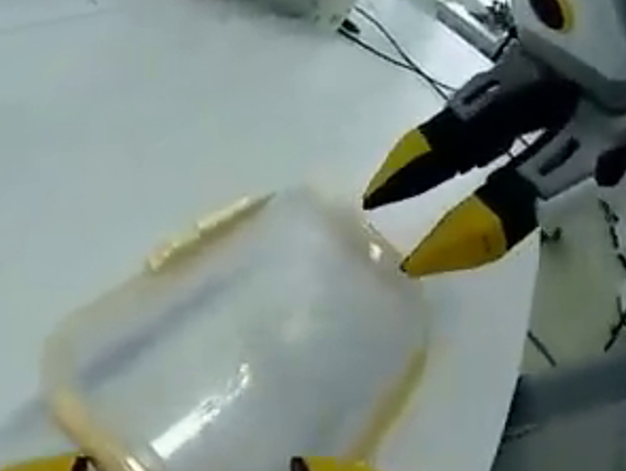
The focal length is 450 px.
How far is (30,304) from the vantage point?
19.0 cm

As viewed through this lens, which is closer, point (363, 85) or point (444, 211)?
point (444, 211)

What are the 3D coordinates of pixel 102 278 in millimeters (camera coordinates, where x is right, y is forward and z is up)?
(-112, 222, -23)

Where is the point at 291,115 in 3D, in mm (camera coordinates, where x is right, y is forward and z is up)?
(-18, 446, 121)

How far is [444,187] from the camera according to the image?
516mm

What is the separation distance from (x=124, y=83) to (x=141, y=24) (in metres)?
0.150

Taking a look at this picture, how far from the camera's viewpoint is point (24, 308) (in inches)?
7.33

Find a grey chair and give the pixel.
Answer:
(603, 469)

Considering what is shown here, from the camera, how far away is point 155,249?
0.253 metres

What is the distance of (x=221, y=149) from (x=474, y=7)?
13.394 feet

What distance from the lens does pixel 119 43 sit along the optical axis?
1.309 feet

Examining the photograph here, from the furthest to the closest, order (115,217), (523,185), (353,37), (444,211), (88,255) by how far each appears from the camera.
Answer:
(353,37)
(444,211)
(115,217)
(88,255)
(523,185)

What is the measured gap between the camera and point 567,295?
2574 millimetres

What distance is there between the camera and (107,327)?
198 mm

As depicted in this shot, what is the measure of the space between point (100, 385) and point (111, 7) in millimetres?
467

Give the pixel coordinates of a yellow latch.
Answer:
(206,228)

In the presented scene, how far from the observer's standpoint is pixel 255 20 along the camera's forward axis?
0.620 m

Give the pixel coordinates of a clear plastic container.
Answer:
(234, 361)

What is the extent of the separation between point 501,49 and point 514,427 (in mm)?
2726
